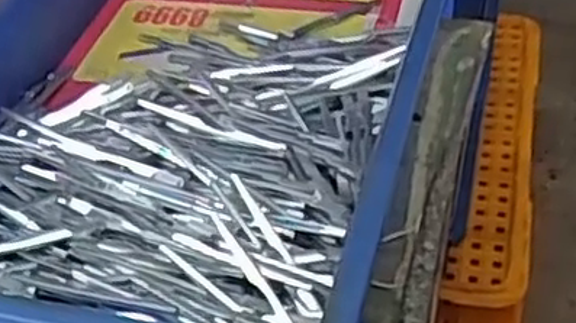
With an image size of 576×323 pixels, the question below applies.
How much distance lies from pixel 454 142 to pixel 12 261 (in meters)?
0.261

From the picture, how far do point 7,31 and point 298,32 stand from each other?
0.204 metres

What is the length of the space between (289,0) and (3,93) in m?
0.221

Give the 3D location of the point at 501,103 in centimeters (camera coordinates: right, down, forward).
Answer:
(23.1, -6.3, 103.9)

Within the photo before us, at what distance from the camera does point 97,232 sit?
0.492m

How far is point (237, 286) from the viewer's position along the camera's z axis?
46.0 centimetres

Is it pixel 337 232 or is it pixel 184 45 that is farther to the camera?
pixel 184 45

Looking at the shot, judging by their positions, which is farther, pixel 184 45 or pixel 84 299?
pixel 184 45

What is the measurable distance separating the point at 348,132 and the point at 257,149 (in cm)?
6.1

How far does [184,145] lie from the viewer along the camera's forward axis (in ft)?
1.820

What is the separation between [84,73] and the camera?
65.6 centimetres

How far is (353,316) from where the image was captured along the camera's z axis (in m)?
0.397

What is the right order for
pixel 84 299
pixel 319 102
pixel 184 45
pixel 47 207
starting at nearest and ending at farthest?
pixel 84 299 < pixel 47 207 < pixel 319 102 < pixel 184 45

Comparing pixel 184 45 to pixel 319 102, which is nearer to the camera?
pixel 319 102

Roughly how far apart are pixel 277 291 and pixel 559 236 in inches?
35.23

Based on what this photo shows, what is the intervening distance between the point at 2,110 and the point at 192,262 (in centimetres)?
19.4

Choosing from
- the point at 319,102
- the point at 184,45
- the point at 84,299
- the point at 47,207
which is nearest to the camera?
the point at 84,299

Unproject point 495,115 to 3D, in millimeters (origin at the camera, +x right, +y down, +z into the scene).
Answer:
(221, -49, 1022)

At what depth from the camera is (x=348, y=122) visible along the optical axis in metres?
0.574

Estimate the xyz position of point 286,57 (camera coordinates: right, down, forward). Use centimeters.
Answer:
(-0.2, -7.0, 63.7)

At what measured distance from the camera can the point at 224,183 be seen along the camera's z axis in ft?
1.702

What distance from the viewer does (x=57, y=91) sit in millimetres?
630

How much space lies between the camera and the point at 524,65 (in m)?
1.077
